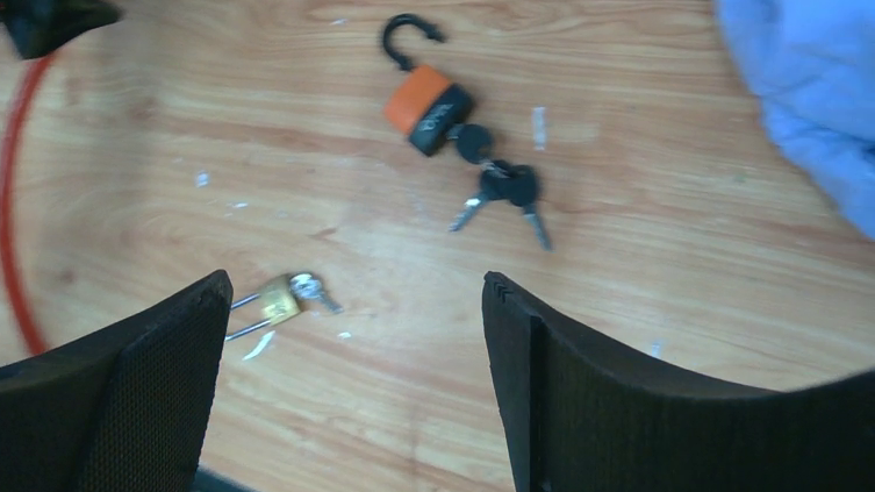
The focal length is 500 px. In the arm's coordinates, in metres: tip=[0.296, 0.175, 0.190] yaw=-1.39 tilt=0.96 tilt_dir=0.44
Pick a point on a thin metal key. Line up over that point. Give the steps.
Thin metal key: at (521, 187)
Going straight down, the gripper lands at: (464, 263)
Gap right in the picture ≈ 0.036 m
Gap up in the picture ≈ 0.045 m
Picture right, in the arm's axes = (cos(yaw), sin(yaw)) = (cos(-1.39), sin(-1.39)) = (0.180, -0.984)
Picture up, in the arm's axes = (-sin(yaw), cos(yaw)) = (0.984, 0.180)
Move = gap right · picture right + gap up · picture up = 0.036 · (0.180, -0.984) + 0.045 · (0.984, 0.180) = (0.051, -0.027) m
Target = tip + move = (0.296, 0.175) + (0.051, -0.027) = (0.347, 0.148) m
Distance to move = √(0.051² + (-0.027)²) = 0.058 m
Lined up to begin with (within 0.02 m)? 0.058 ≥ 0.02, so no
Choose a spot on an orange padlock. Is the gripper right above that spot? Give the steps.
Orange padlock: at (431, 104)
Going straight down, the gripper lands at: (464, 263)
Gap right in the picture ≈ -0.014 m
Gap up in the picture ≈ 0.096 m
Picture right, in the arm's axes = (cos(yaw), sin(yaw)) = (cos(-1.39), sin(-1.39)) = (0.180, -0.984)
Picture up, in the arm's axes = (-sin(yaw), cos(yaw)) = (0.984, 0.180)
Move = gap right · picture right + gap up · picture up = -0.014 · (0.180, -0.984) + 0.096 · (0.984, 0.180) = (0.092, 0.031) m
Target = tip + move = (0.296, 0.175) + (0.092, 0.031) = (0.388, 0.206) m
Distance to move = √(0.092² + 0.031²) = 0.097 m
Lined up (within 0.02 m)? 0.097 ≥ 0.02, so no
